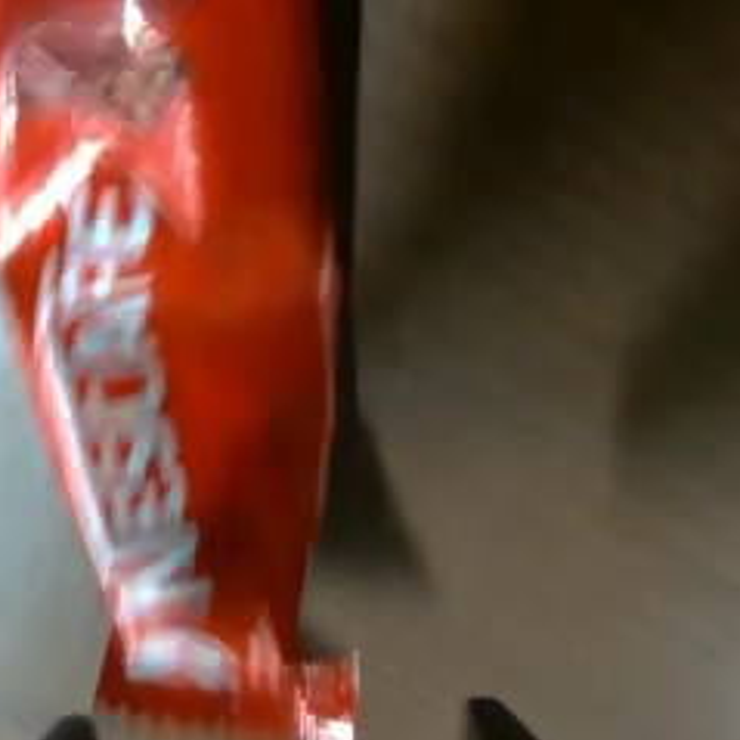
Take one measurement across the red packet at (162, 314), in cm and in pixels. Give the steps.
Real size ≈ 2.8 cm
Opposite edges: (12, 325), (337, 303)
Size in pixels = sqrt((337 - 12)^2 + (325 - 303)^2) = 326 px
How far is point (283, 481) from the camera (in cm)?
9.8
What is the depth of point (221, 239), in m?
0.080
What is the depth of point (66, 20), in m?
0.070
